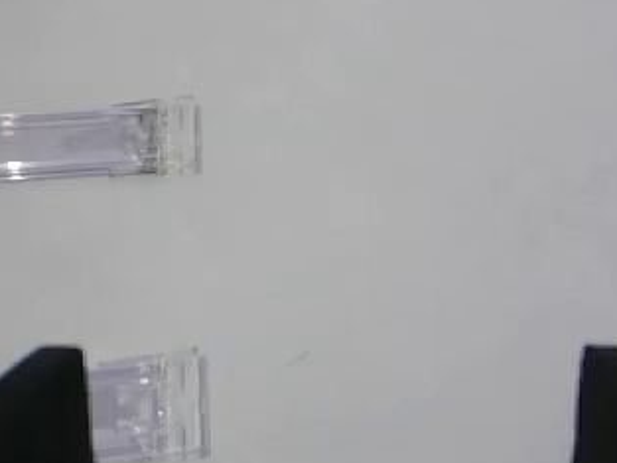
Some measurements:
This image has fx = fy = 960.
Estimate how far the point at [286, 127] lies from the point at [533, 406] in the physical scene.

0.160m

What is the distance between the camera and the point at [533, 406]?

0.342m

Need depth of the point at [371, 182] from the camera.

0.401m

